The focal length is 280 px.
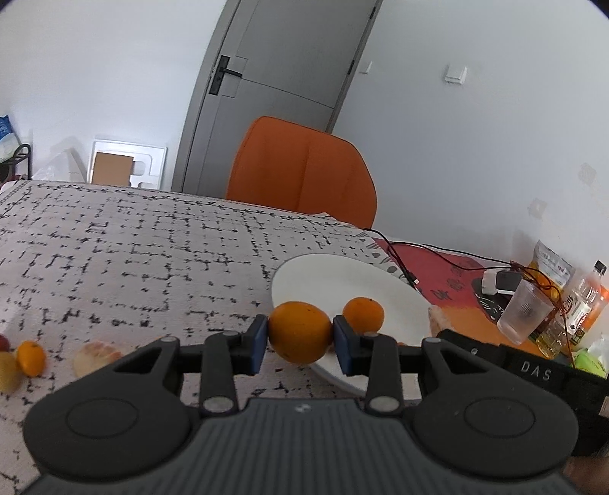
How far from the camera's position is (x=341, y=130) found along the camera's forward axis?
5.217ft

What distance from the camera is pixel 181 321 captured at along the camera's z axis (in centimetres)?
22.1

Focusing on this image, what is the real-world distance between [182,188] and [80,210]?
137.6 cm

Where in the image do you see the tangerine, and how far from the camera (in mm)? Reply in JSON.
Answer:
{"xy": [364, 314], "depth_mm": 269}

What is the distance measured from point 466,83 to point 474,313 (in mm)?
917

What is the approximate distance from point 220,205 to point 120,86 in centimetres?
135.8

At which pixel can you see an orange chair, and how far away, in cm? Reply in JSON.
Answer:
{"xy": [303, 171], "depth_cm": 79.6}

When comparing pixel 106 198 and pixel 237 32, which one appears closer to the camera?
pixel 106 198

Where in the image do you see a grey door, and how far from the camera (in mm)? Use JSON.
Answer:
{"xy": [274, 95], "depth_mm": 1455}

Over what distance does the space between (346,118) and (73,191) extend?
1.550 m

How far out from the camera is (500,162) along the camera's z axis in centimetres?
72.3

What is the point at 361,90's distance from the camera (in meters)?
1.436

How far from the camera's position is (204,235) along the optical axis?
13.88 inches

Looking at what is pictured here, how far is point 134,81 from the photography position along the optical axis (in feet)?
3.679

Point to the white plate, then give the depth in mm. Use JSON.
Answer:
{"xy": [327, 274], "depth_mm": 326}

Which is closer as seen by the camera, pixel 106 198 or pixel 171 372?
pixel 171 372

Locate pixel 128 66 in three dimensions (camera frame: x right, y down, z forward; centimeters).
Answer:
(-93.6, -101.5, 105.8)

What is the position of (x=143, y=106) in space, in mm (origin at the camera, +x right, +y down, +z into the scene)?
(-872, -817, 1222)

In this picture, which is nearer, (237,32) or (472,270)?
(472,270)

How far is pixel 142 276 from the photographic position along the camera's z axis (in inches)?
9.55

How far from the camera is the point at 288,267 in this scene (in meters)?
0.289
